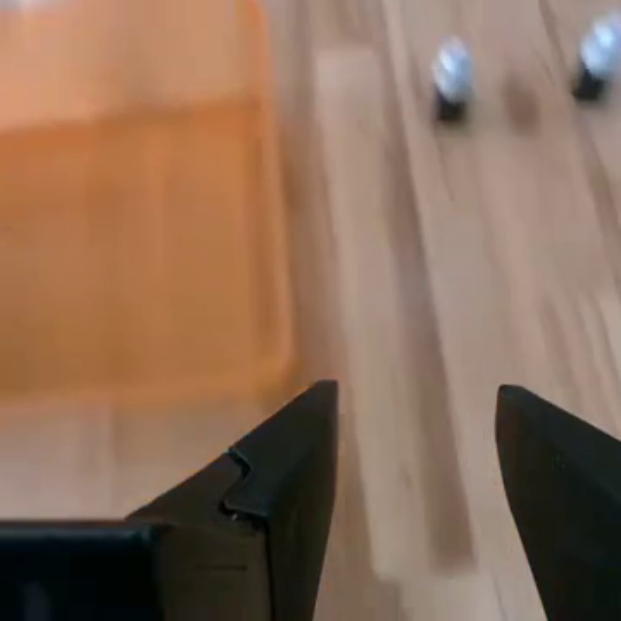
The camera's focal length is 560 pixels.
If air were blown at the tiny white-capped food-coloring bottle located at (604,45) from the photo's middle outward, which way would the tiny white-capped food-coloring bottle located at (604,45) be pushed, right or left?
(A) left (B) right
(B) right

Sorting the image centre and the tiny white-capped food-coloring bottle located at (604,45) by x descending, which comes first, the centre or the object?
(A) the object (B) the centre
(A) the object

